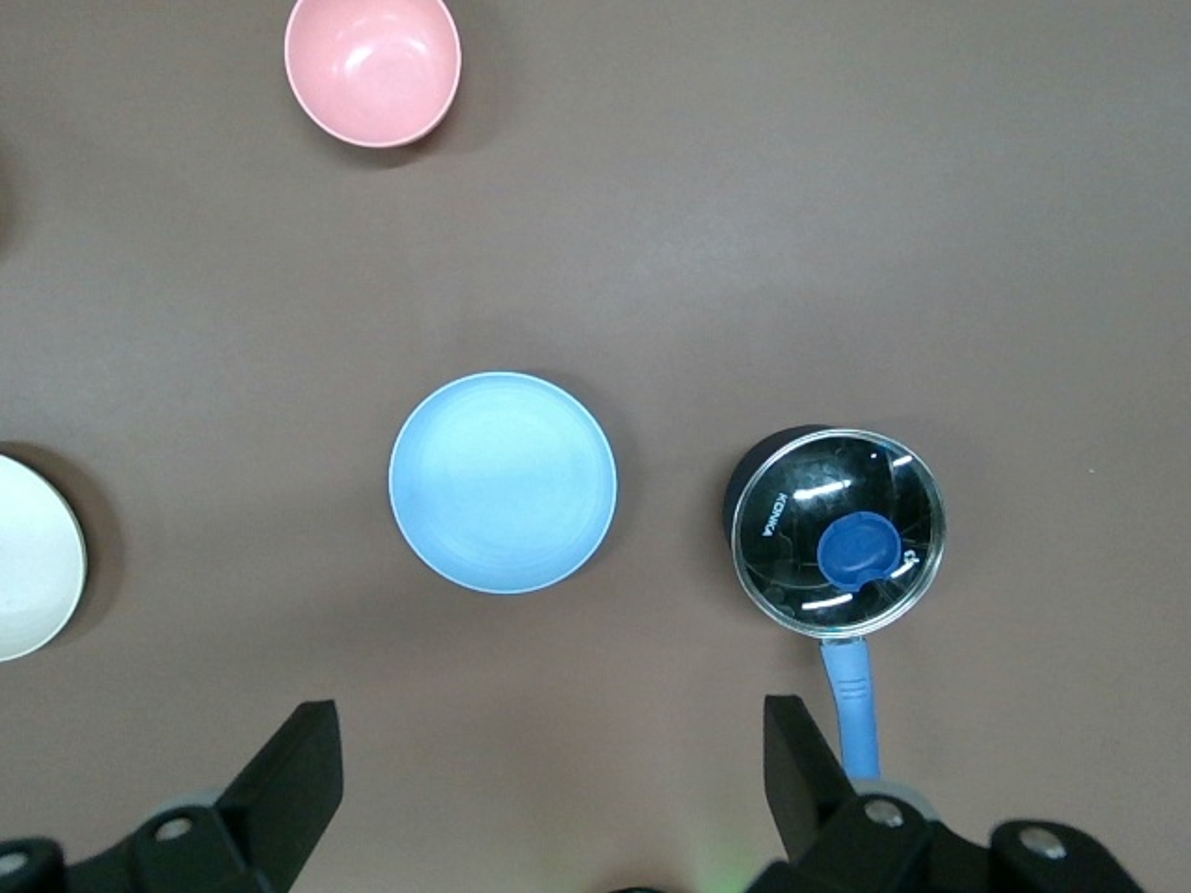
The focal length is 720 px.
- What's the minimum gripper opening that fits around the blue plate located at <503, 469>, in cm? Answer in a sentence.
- The width of the blue plate located at <503, 469> is 20.0 centimetres.
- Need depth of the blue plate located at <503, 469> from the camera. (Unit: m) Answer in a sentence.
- The blue plate located at <503, 469> sits 0.655 metres from the camera.
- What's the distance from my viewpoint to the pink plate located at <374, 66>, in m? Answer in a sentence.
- The range from the camera to the pink plate located at <374, 66> is 0.589 metres.
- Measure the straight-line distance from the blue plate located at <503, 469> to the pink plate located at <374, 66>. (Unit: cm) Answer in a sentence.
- Between the blue plate located at <503, 469> and the pink plate located at <374, 66>, the distance is 35.5 centimetres.
